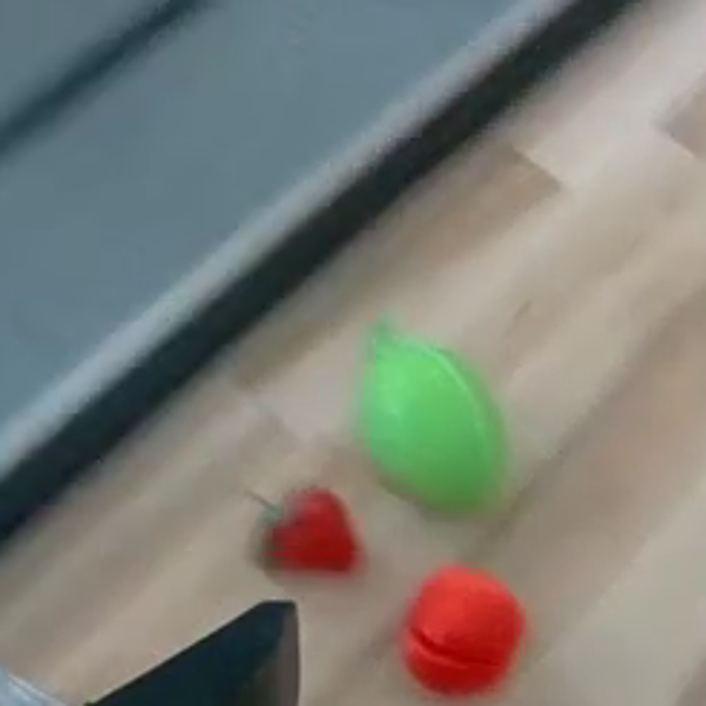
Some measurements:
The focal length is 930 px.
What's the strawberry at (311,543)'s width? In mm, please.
33 mm
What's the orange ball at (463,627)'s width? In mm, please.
41 mm
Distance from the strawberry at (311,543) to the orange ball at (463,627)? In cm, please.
6.8 cm
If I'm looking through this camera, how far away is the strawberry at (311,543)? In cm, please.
34.1 cm
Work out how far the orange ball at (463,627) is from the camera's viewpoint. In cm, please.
31.1 cm
